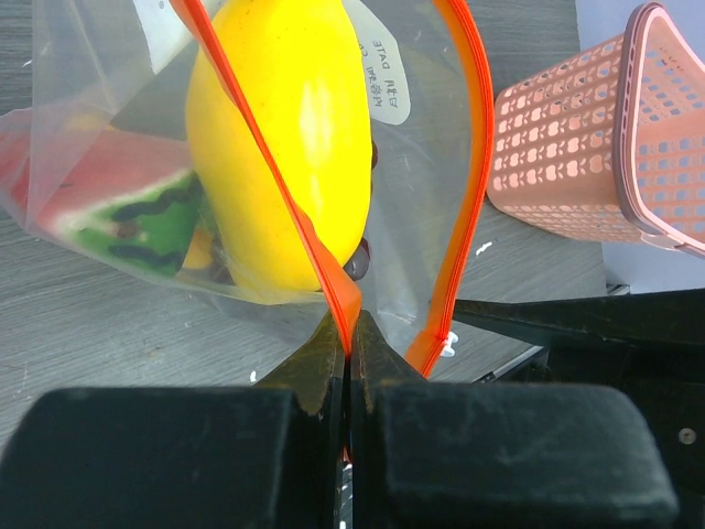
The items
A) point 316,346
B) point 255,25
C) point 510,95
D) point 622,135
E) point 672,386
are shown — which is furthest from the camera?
point 510,95

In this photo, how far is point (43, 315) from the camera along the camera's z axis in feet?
0.910

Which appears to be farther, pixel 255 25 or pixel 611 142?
pixel 611 142

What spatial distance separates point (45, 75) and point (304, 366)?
297 mm

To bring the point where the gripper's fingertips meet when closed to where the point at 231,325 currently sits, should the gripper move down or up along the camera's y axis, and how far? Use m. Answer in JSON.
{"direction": "down", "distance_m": 0.031}

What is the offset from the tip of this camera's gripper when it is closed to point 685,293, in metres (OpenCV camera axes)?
(0.128, -0.007, 0.012)

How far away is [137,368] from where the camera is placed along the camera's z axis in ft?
1.014

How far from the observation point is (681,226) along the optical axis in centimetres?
54.5

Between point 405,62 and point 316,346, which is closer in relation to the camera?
point 316,346

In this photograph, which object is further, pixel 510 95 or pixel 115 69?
pixel 510 95

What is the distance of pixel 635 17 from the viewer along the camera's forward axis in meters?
0.367

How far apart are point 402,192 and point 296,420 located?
16.50 inches

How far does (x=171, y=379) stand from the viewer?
322mm

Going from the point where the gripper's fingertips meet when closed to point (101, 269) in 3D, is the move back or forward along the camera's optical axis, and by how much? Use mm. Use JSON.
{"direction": "forward", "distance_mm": 146}

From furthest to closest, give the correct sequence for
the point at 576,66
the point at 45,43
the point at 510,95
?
the point at 510,95 > the point at 576,66 > the point at 45,43

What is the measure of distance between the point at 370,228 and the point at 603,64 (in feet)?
0.852

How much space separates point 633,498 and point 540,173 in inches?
17.99

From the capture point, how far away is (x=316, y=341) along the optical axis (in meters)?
0.110

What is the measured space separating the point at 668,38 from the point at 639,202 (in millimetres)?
187

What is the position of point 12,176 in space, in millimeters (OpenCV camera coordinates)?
(-208, -55, 261)

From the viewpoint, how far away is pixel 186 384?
0.329 m

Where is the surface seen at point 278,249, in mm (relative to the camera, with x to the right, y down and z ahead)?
(-26, -6, 151)

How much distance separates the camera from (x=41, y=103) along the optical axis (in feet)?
0.891

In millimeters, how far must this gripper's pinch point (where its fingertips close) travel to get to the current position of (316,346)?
44

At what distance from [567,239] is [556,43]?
276 millimetres

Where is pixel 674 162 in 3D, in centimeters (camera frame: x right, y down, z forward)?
(42.6, -13.7, 56.4)

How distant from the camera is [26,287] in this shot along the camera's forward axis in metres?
0.272
